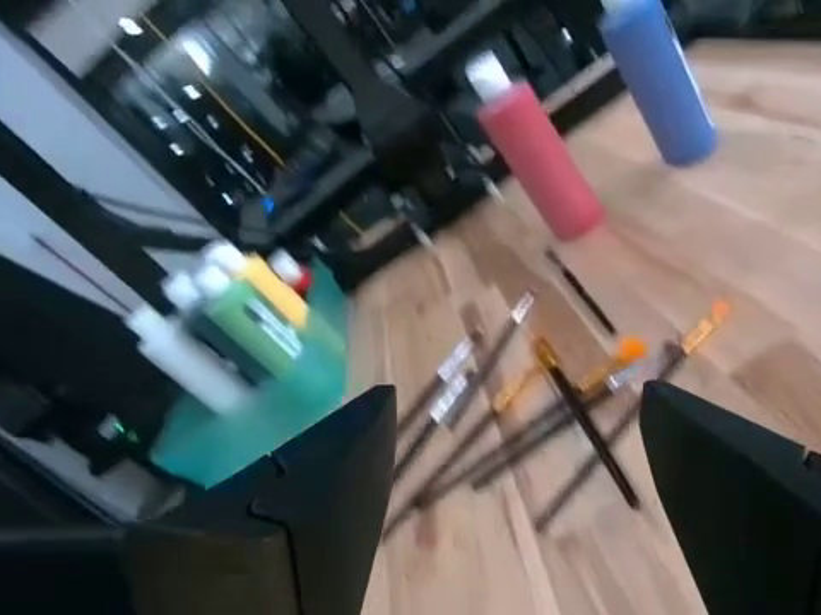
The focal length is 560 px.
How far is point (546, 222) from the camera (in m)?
0.509
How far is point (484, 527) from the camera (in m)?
0.316
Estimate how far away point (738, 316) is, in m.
0.321
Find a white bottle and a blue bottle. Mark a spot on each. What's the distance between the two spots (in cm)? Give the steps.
White bottle: pixel (170, 349), depth ≈ 54.8 cm
Blue bottle: pixel (638, 31), depth ≈ 41.6 cm
Difference across the image ≈ 49.6 cm
Depth difference = 54.8 - 41.6 = 13.2 cm
Distance = sqrt(difference across the image^2 + depth difference^2) = sqrt(49.6^2 + 13.2^2) = 51.3 cm
